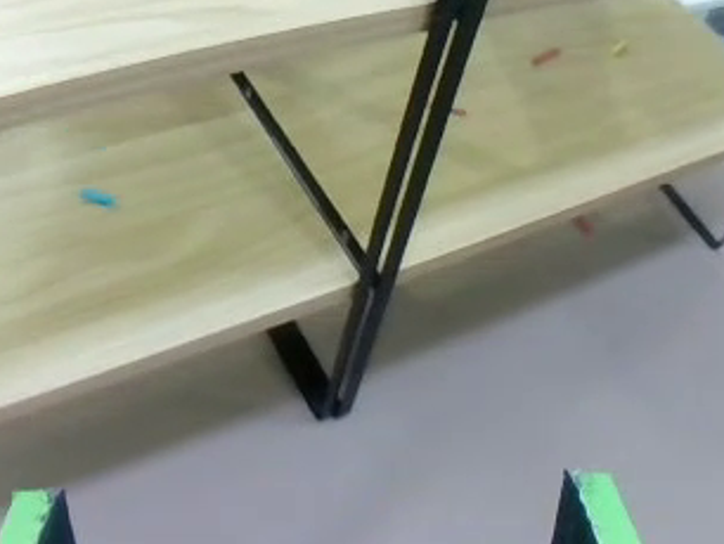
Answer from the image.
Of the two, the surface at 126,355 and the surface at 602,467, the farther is the surface at 602,467.
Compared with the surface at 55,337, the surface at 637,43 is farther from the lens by 9.0 in.
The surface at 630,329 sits 26.5 in from the camera.
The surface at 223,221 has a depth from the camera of 18.3 in.
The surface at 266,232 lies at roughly 18.3 in from the camera.
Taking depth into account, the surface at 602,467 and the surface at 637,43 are 12.7 in apart.
